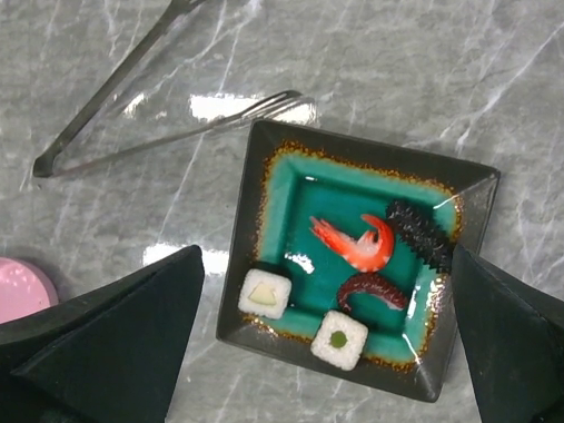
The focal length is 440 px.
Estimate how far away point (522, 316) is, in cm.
8.9
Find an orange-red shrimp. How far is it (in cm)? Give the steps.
Location: (367, 254)
Edges: (326, 245), (394, 242)
Size in pixels = sqrt((394 - 326)^2 + (245 - 242)^2) = 68 px
Physical size: about 5.8 cm
Distance from the camera = focal length * physical size / size in pixels = 440 * 5.8 / 68 = 37.5 cm
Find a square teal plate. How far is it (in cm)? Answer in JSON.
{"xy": [305, 171], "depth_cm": 38.0}
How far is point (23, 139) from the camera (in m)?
0.436
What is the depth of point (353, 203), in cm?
37.8
